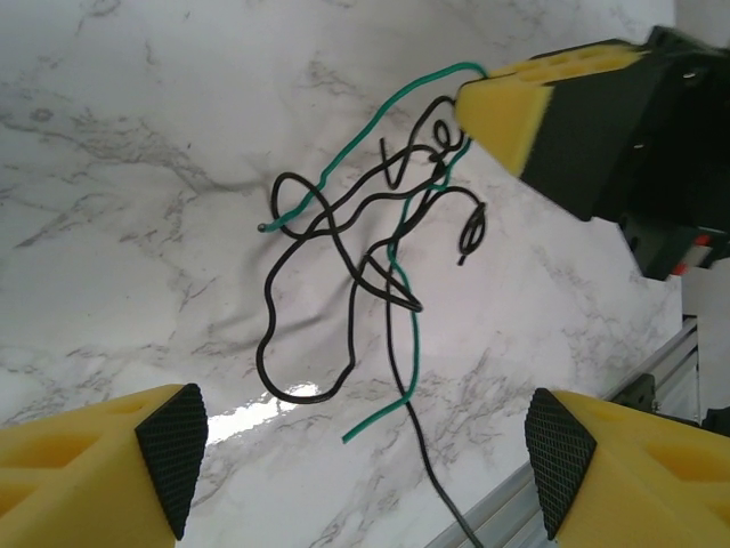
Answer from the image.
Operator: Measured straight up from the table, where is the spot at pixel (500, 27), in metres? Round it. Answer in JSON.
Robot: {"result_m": 0.00}
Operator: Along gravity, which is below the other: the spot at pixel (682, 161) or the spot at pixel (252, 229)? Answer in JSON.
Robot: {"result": "spot at pixel (252, 229)"}
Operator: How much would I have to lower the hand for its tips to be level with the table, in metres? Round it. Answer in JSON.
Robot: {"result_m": 0.10}
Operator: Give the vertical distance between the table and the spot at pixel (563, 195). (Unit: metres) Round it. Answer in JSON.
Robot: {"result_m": 0.09}
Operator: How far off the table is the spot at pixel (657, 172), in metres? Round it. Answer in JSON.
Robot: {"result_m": 0.12}
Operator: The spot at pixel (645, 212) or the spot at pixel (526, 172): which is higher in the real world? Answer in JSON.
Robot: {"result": "spot at pixel (645, 212)"}
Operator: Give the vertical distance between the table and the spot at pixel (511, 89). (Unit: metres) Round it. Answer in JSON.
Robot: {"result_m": 0.08}
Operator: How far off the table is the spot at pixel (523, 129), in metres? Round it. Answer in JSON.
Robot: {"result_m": 0.08}
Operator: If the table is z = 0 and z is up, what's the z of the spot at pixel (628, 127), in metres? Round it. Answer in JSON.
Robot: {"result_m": 0.11}
